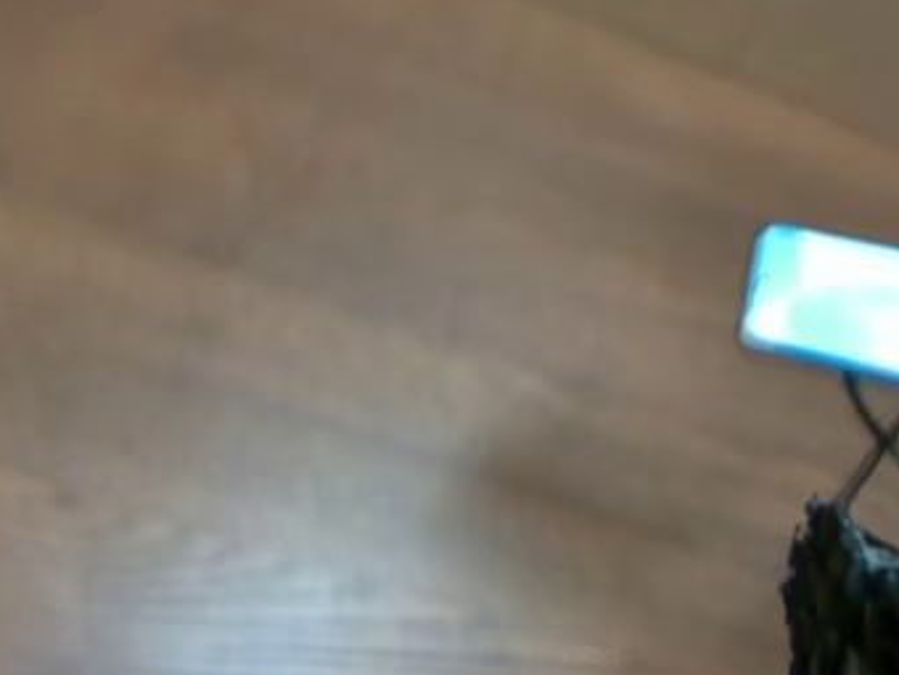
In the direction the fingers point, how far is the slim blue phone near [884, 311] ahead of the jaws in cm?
25.9 centimetres.
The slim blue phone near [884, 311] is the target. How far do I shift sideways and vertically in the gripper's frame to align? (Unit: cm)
21.5 centimetres right; 11.6 centimetres down.
